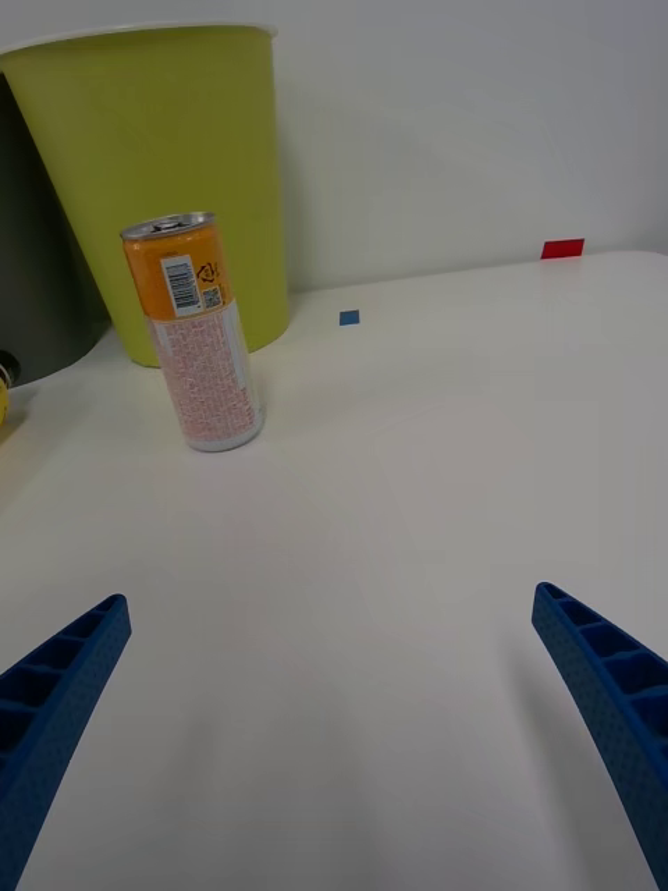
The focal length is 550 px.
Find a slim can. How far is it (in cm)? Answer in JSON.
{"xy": [181, 283], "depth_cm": 28.3}
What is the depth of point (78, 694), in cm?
11.3
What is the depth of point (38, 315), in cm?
47.2
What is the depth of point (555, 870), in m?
0.14
